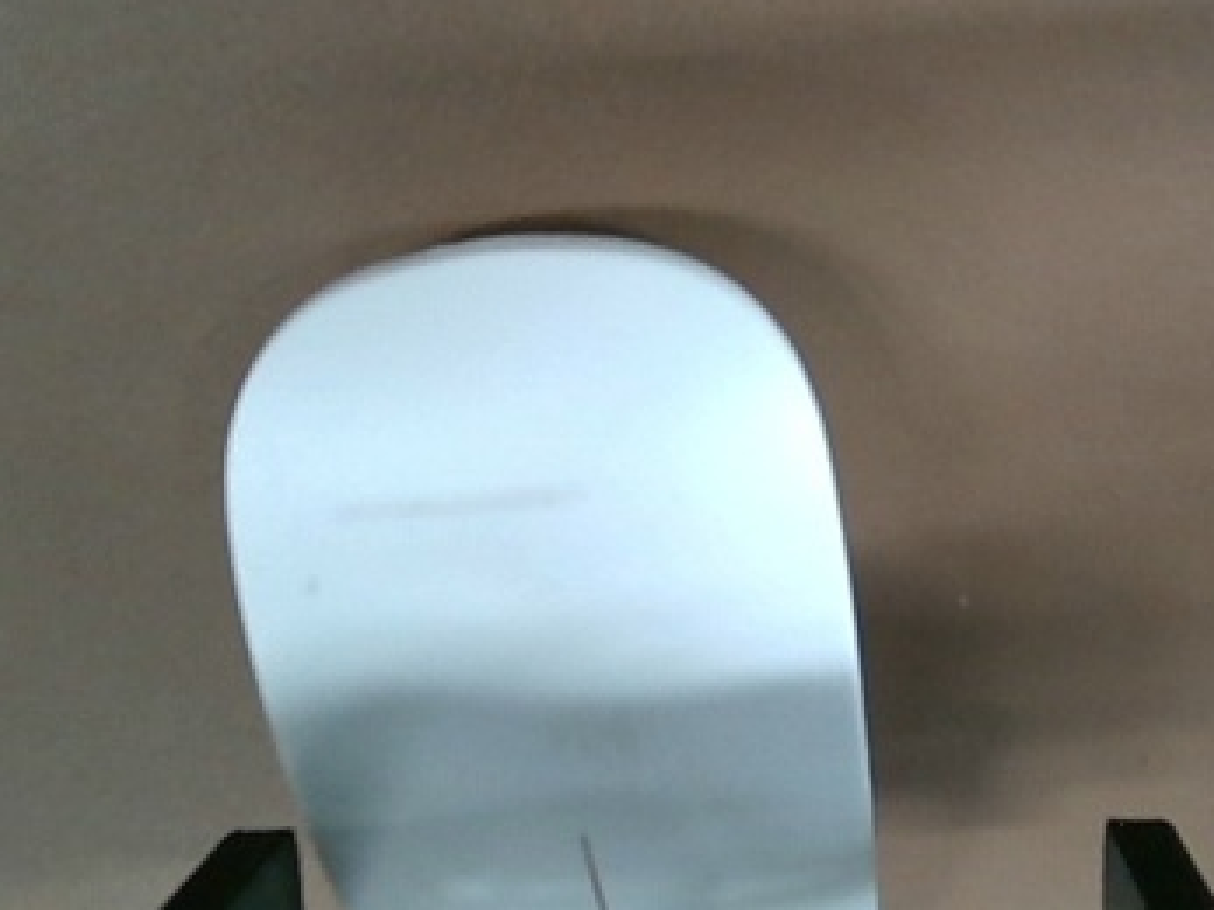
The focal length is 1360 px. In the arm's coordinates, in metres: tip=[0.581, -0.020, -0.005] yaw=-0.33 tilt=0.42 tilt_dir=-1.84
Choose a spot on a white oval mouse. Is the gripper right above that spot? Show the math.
White oval mouse: pixel (565, 642)
Spot straight below the gripper: (709, 850)
Offset right in the picture ~ -0.012 m
Offset up in the picture ~ 0.041 m
Picture right, in the arm's axes = (cos(yaw), sin(yaw)) = (cos(-0.33), sin(-0.33)) = (0.946, -0.324)
Picture up, in the arm's axes = (-sin(yaw), cos(yaw)) = (0.324, 0.946)
Move = offset right * picture right + offset up * picture up = -0.012 * (0.946, -0.324) + 0.041 * (0.324, 0.946) = (0.002, 0.043) m
Target = tip + move = (0.581, -0.020) + (0.002, 0.043) = (0.583, 0.023) m
Length of the move = sqrt(0.002**2 + 0.043**2) = 0.043 m
Lined up (within 0.02 m)? 0.043 >= 0.02, so no
